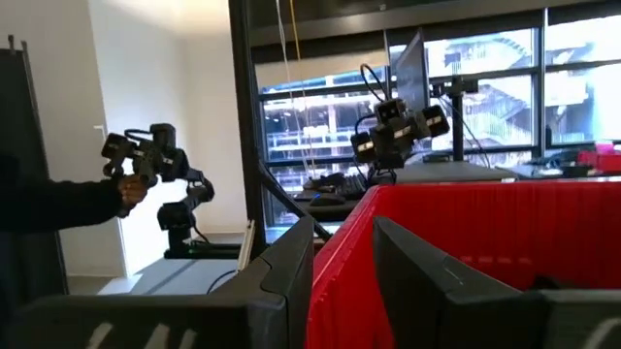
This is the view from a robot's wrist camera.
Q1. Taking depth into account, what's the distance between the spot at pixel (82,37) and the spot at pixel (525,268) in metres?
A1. 3.3

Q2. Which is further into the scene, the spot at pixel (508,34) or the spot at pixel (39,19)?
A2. spot at pixel (508,34)

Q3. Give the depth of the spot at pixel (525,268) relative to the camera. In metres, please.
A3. 0.5

